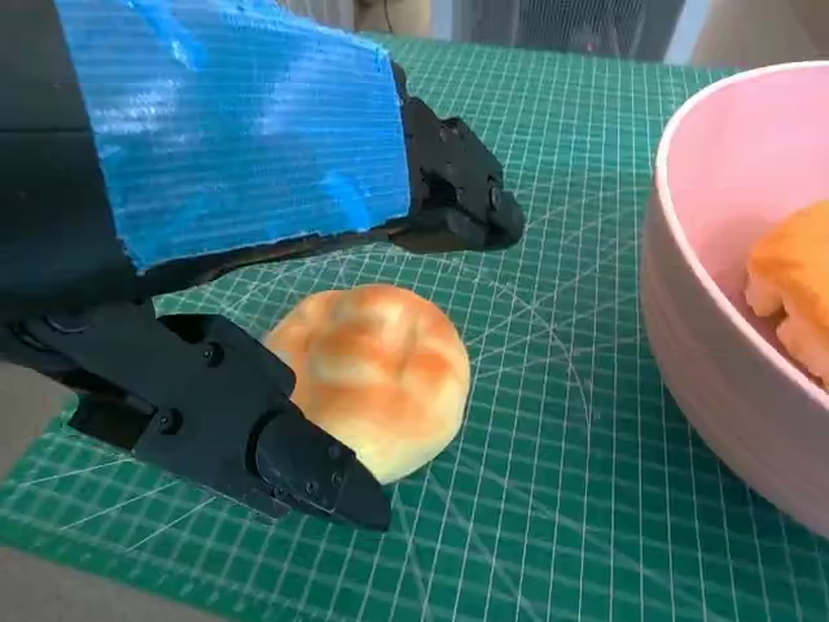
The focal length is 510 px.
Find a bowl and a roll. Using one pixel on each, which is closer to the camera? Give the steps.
Bowl: at (727, 364), depth ≈ 11.8 cm
Roll: at (377, 375), depth ≈ 16.7 cm
Comparison: 11.8 < 16.7
Closer to the camera: bowl
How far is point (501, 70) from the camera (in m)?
0.39
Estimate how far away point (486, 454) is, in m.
0.19
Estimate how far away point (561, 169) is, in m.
0.31
